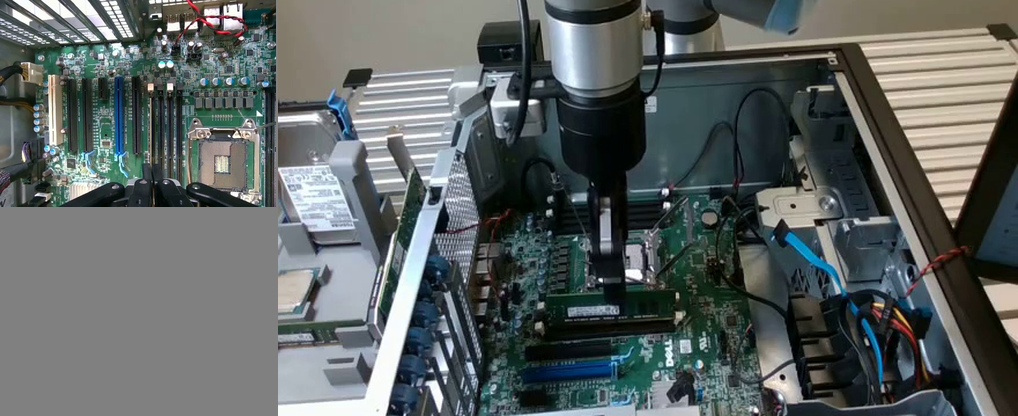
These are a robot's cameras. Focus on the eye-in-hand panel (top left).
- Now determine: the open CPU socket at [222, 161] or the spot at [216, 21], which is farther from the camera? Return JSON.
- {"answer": "open CPU socket at [222, 161]"}
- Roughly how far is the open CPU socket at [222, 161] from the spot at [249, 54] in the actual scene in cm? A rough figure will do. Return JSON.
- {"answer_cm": 12}
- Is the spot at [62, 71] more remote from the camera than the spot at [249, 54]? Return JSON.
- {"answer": true}
